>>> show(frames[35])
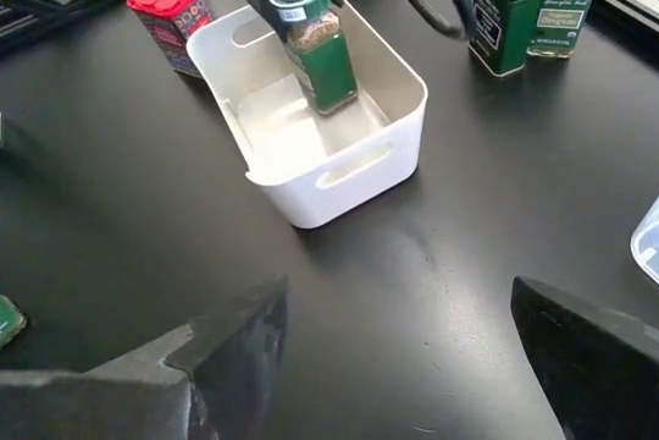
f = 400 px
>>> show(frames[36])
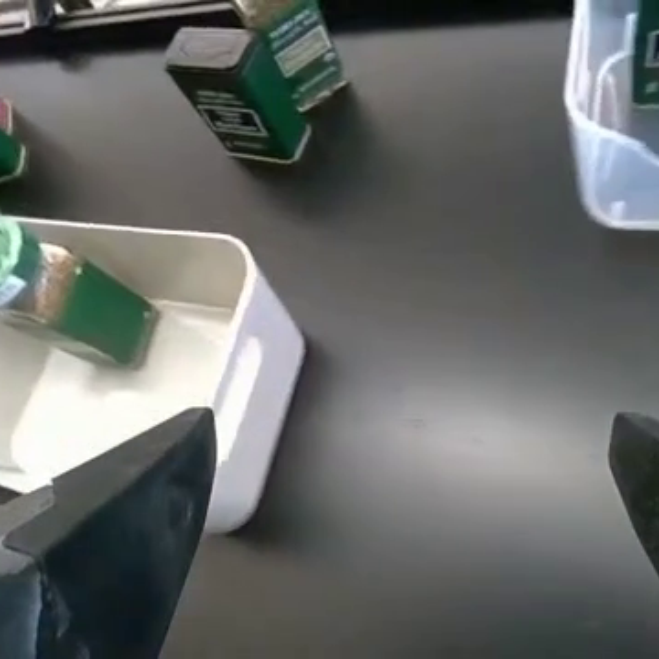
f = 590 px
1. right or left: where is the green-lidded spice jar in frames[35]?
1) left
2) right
2
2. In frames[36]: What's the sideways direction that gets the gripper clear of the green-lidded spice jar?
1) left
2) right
2
